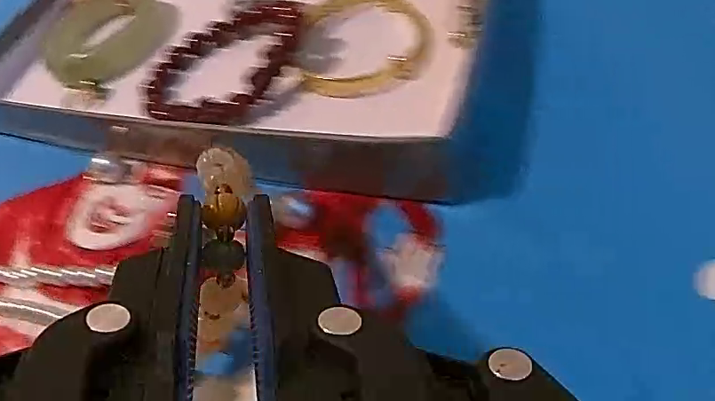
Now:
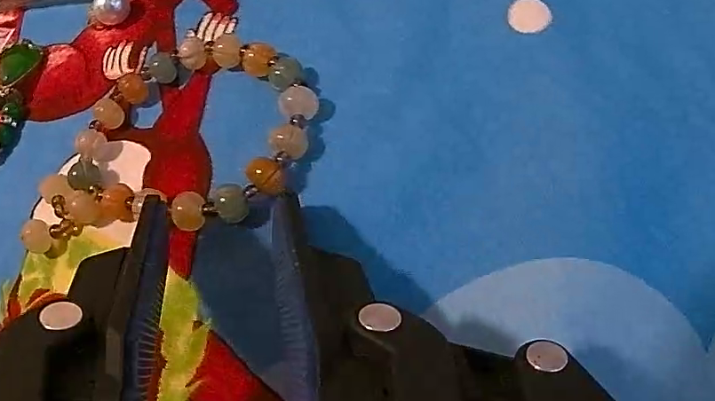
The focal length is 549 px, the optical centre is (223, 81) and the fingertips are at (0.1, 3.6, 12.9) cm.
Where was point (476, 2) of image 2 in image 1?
[677, 260]
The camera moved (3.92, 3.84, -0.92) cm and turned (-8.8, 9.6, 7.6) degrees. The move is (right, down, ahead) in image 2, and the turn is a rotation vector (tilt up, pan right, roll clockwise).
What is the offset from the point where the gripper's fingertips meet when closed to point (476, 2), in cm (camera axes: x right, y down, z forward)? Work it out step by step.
Match in image 1: (677, 260)
Lens distortion: too large to triangulate
Depth by eye ≈ 14.5 cm
Right of the camera ≈ 7.3 cm
Down from the camera ≈ -2.3 cm
From the fingertips = (right, down, depth) − fingertips = (7.3, -2.3, 14.5) − (0.1, 3.6, 12.9) = (7.2, -5.9, 1.6) cm
Would closing now pinch that exact spot? no
